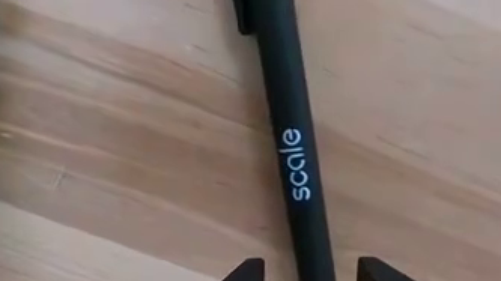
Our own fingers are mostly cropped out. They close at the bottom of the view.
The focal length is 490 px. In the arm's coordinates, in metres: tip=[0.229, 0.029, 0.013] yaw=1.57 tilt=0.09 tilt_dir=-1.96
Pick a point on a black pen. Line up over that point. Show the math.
Black pen: pixel (289, 134)
Where the gripper would land: (318, 242)
Gap right in the picture ≈ -0.008 m
Gap up in the picture ≈ 0.028 m
Picture right, in the arm's axes = (cos(yaw), sin(yaw)) = (cos(1.57), sin(1.57)) = (0.001, 1.000)
Picture up, in the arm's axes = (-sin(yaw), cos(yaw)) = (-1.000, 0.001)
Move = gap right · picture right + gap up · picture up = -0.008 · (0.001, 1.000) + 0.028 · (-1.000, 0.001) = (-0.028, -0.008) m
New position = tip + move = (0.229, 0.029) + (-0.028, -0.008) = (0.201, 0.021) m
Distance to move = √((-0.028)² + (-0.008)²) = 0.029 m
Already lined up (within 0.02 m)? 0.029 ≥ 0.02, so no
